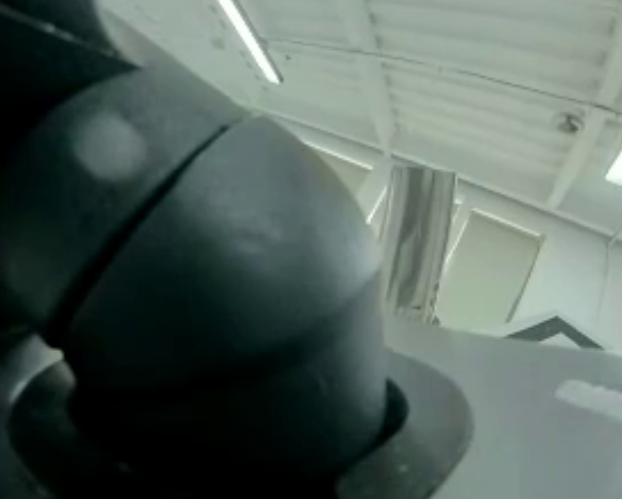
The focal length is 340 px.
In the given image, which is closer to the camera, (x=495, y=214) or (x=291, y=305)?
(x=291, y=305)

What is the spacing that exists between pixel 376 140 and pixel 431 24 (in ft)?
6.020

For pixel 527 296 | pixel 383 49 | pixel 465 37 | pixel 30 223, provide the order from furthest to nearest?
1. pixel 527 296
2. pixel 383 49
3. pixel 465 37
4. pixel 30 223

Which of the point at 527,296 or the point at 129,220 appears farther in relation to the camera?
the point at 527,296

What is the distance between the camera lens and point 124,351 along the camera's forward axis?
4.03 inches

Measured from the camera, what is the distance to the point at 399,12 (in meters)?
2.161

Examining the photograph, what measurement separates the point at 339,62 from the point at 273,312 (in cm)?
351.0

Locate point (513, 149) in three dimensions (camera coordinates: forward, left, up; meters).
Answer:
(2.916, -1.828, 0.759)

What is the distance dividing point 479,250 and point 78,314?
3.871m

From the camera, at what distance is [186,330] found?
4.06 inches

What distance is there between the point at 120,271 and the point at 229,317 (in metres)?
0.035

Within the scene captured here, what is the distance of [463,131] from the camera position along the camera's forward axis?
3.071 m

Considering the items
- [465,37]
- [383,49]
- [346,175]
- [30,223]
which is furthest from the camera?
[346,175]

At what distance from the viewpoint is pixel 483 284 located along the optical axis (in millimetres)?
3498

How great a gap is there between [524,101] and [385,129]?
1.519m

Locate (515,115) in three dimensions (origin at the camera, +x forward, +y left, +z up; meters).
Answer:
(2.505, -1.657, 0.925)

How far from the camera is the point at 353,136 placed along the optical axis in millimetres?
4040

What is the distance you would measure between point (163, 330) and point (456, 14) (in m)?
2.628

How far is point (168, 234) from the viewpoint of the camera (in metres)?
0.095

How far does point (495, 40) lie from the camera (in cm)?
199.4

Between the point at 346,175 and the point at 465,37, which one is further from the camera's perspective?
the point at 346,175

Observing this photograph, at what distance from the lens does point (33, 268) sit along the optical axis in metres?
0.089

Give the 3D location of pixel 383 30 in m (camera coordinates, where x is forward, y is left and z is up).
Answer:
(2.424, -0.661, 1.681)
